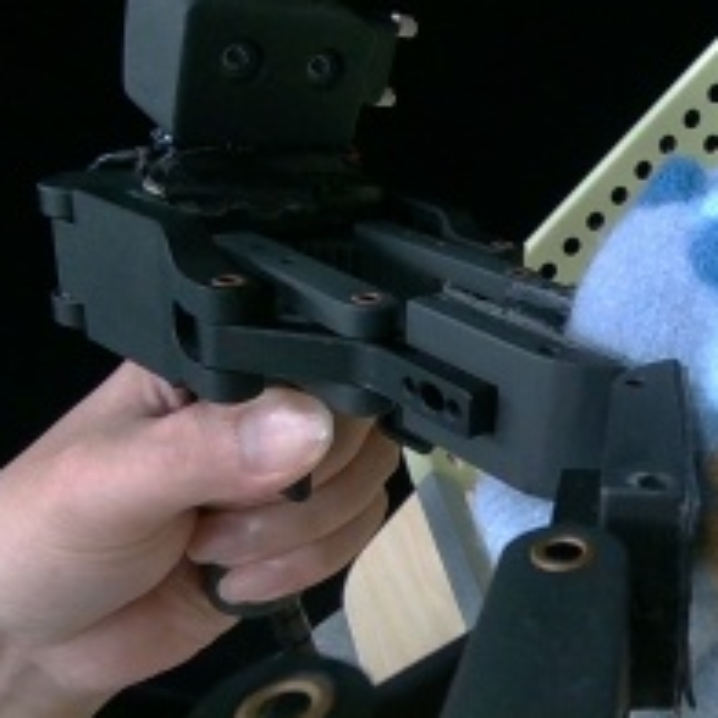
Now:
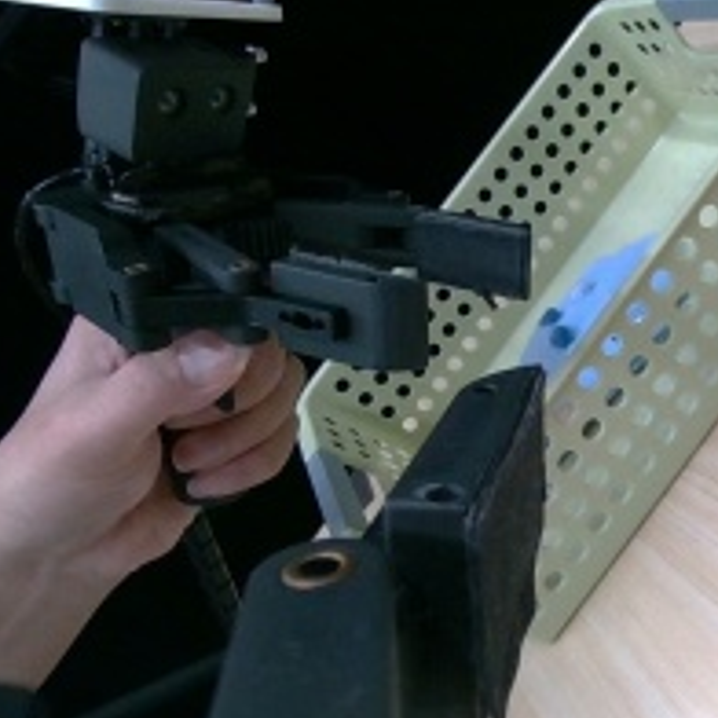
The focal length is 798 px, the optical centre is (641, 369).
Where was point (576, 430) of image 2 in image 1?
out of view
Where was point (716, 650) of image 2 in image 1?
out of view
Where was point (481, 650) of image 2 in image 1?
on the gripper
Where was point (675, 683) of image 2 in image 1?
out of view
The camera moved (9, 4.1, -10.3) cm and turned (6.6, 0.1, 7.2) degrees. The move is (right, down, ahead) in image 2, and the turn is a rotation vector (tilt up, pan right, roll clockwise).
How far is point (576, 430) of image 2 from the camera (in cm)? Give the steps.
Same point in image 1: out of view, so can't triangulate
Depth ≈ 29.8 cm
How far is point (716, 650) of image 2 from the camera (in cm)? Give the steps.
Same point in image 1: out of view, so can't triangulate
Depth ≈ 28.5 cm
